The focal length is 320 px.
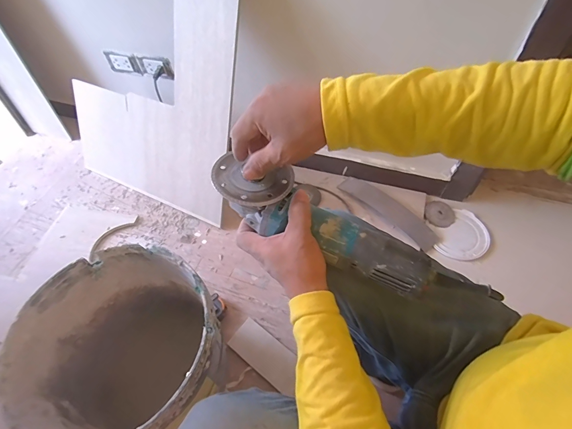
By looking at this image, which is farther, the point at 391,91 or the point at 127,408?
the point at 127,408

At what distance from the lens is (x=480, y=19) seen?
71.4 cm

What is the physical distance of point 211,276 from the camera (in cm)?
89.1

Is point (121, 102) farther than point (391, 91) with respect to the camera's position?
Yes

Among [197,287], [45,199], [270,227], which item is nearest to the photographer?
[270,227]

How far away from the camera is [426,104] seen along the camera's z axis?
27.8 cm

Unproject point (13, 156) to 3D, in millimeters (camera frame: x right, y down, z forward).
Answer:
(-1044, -224, 1231)

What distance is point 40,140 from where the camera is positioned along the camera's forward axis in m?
1.28

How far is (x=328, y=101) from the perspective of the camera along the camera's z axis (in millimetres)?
284

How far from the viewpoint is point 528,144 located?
0.933 feet

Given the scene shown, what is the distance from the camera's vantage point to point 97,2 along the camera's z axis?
3.021ft

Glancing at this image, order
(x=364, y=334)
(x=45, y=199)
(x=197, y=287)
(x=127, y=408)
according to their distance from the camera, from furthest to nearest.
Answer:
(x=45, y=199)
(x=127, y=408)
(x=197, y=287)
(x=364, y=334)

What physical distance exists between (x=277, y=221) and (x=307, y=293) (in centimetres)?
8.9

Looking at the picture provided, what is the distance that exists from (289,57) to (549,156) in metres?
0.68

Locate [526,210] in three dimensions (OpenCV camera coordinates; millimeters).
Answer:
(695, -11, 928)

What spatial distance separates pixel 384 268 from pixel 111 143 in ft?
3.33

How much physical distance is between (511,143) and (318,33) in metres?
0.64

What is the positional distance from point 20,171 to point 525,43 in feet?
5.12

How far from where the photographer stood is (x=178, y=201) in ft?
3.29

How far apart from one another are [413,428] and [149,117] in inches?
37.09

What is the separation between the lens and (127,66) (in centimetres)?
104.7

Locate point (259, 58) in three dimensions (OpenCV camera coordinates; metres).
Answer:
(-0.070, -0.414, 0.855)
